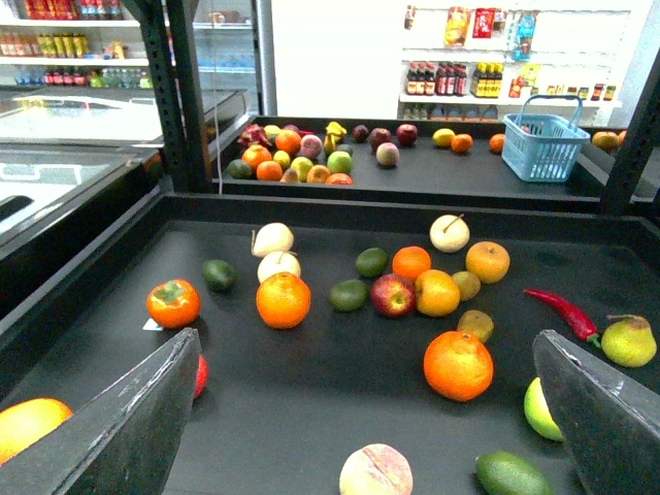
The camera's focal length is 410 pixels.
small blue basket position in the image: x=545, y=145
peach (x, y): x=374, y=472
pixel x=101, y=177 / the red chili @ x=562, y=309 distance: 105.1cm.
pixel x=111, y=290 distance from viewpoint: 85.2cm.
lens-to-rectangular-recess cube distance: No rectangular-recess cube visible.
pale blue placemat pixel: Can't see any pale blue placemat.
